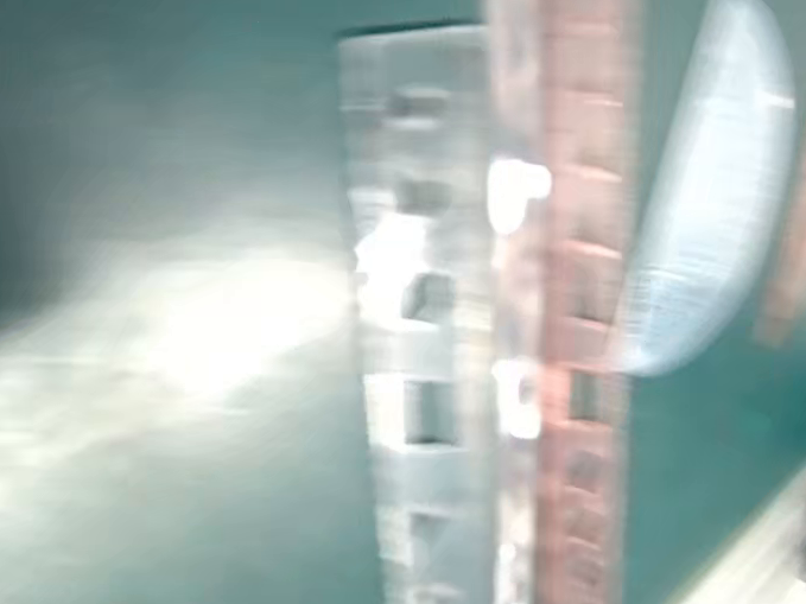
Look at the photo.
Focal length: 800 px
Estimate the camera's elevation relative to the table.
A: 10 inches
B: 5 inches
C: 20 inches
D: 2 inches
B: 5 inches
